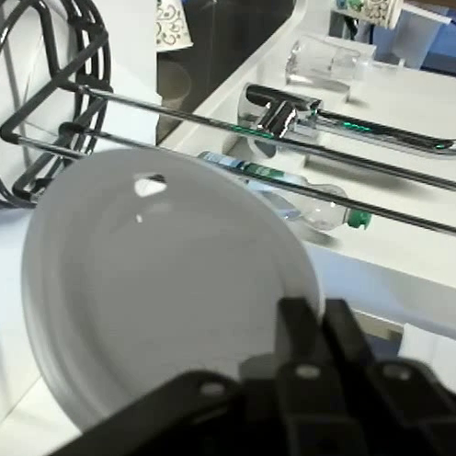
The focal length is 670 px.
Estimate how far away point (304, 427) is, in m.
0.10
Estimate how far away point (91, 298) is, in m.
0.21
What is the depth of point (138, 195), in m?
0.20
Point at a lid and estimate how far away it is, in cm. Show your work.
Location: (165, 259)
Opposite edges: (25, 312), (285, 225)
Size in pixels = √((285 − 25)² + (312 − 225)²) = 274 px
Real size ≈ 8.2 cm
Depth = focal length × real size ÷ size in pixels = 670 × 8.2 ÷ 274 = 20.1 cm
